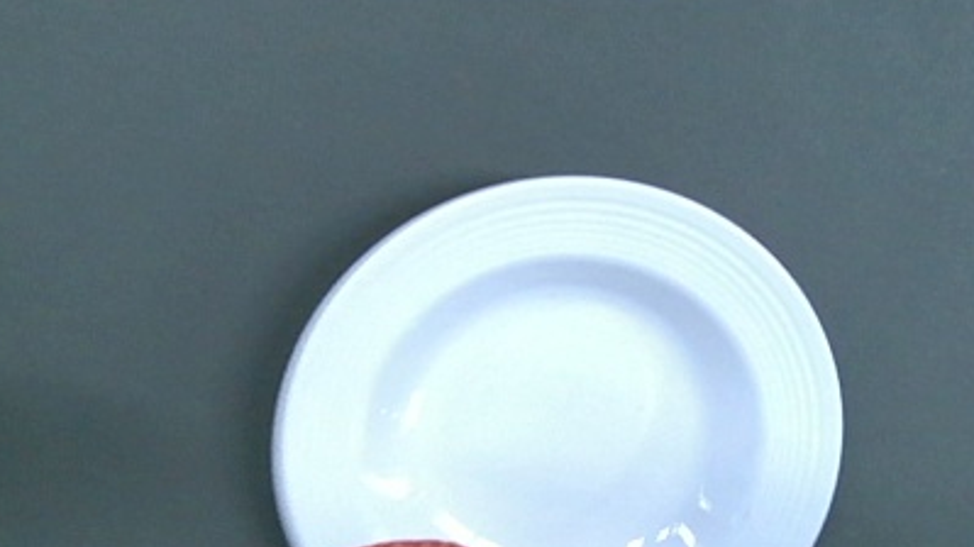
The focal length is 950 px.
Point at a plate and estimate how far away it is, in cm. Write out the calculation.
Location: (569, 377)
Opposite edges: (309, 325), (833, 482)
Apparent span = √((833 - 309)² + (482 - 325)²) = 547 px
Physical span ≈ 21.0 cm
Distance = focal length · physical span / apparent span = 950 · 21.0 / 547 = 36.5 cm
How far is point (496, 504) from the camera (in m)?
0.39
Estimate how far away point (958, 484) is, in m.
0.41
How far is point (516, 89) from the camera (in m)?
0.35
